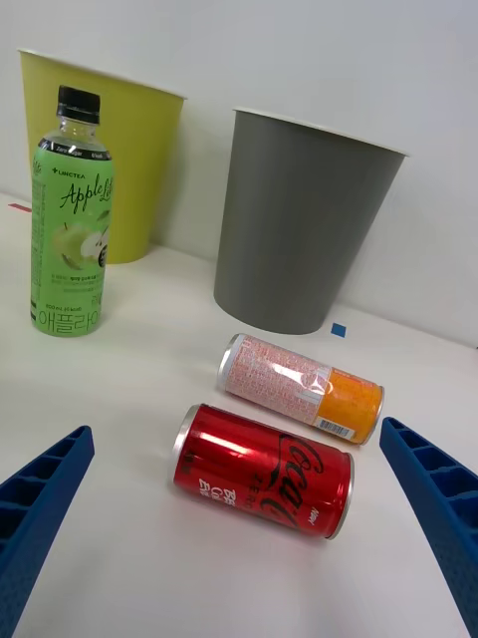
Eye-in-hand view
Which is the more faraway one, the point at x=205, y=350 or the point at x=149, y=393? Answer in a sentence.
When the point at x=205, y=350 and the point at x=149, y=393 are compared by camera distance, the farther is the point at x=205, y=350.
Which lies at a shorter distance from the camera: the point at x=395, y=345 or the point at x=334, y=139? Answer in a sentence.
Looking at the point at x=395, y=345 and the point at x=334, y=139, the camera sits closer to the point at x=334, y=139.
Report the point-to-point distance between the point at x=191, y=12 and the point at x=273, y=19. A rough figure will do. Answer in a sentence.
The Euclidean distance from the point at x=191, y=12 to the point at x=273, y=19 measures 4 inches.
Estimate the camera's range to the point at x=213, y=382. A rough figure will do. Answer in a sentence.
The point at x=213, y=382 sits 14 inches from the camera.
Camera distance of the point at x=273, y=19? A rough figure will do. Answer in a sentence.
The z-distance from the camera to the point at x=273, y=19 is 20 inches.
